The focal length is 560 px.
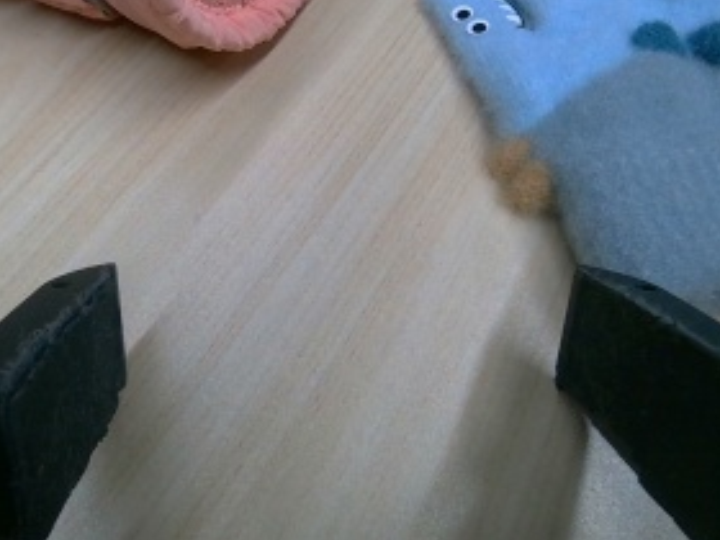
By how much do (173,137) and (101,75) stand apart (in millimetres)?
28

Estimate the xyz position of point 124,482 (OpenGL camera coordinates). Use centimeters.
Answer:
(-4.0, -3.6, -9.1)

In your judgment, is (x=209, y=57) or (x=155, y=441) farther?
(x=209, y=57)

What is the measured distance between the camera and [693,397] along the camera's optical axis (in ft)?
0.23

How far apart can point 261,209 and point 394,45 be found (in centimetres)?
6.1

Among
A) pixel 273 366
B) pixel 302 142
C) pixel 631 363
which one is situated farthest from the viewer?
pixel 302 142

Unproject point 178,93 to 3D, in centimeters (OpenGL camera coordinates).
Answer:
(-4.4, 4.3, -13.1)

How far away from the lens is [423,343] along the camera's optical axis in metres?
0.11

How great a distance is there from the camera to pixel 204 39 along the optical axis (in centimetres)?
11.4

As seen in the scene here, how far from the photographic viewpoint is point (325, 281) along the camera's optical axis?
11.2 cm

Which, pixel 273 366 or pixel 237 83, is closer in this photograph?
pixel 273 366

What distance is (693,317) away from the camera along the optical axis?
7.5 cm

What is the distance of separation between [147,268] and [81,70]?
0.199 feet

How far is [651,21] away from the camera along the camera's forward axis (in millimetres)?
141

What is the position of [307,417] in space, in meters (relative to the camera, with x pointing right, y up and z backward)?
(-0.010, -0.026, -0.100)

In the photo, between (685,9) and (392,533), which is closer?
(392,533)

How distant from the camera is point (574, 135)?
0.398ft

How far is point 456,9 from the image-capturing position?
14.7 centimetres

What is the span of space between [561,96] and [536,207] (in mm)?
26

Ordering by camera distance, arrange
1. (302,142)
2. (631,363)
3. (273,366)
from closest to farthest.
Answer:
(631,363) < (273,366) < (302,142)

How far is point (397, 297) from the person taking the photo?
113 mm

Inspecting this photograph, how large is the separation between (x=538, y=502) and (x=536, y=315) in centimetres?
3.5

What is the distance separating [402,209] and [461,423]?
0.150ft
